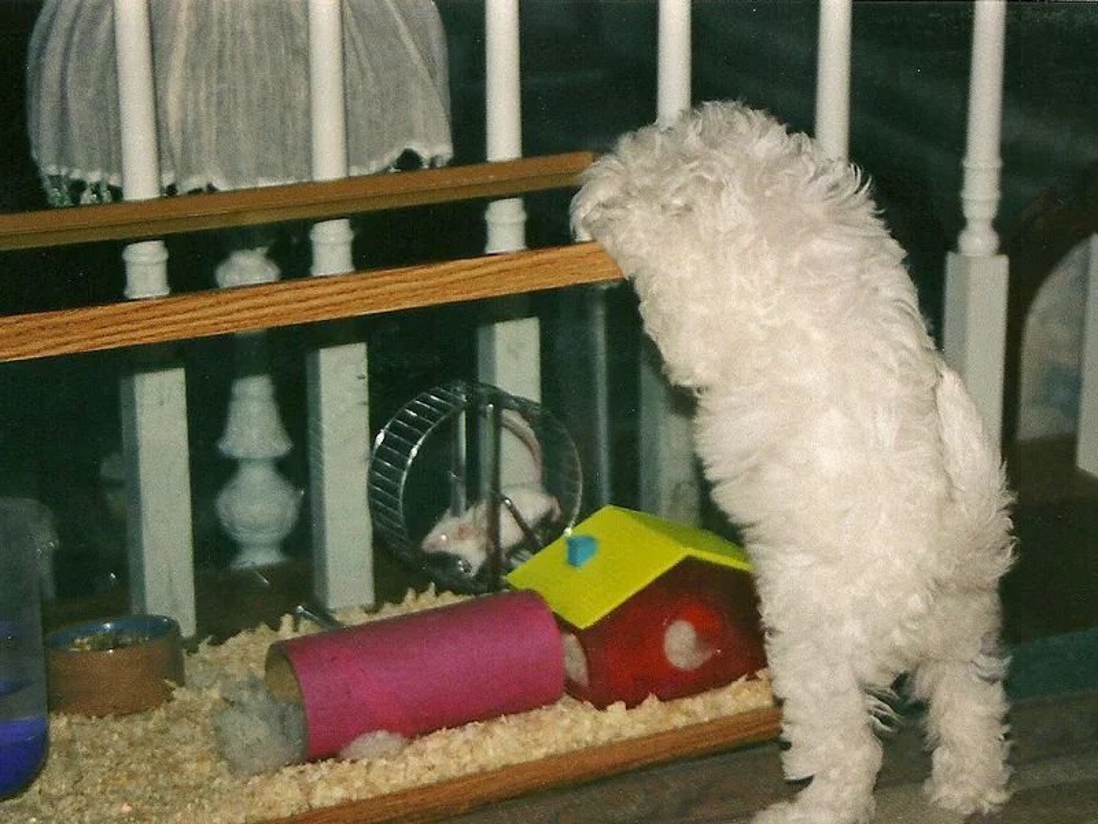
The camera is separated from the red plastic house by 110.0 cm.
The actual distance between the red plastic house seen at (648,609) and the brown bowl seen at (114,665) is close to 26.7 cm.
Measured from the camera, the pink cardboard tube is 106.6 cm away.
Along the camera's viewing axis, the brown bowl is 109.9 cm out.
Seen from the camera, the spot at (394,475) lies at a depth of 120.8 cm.
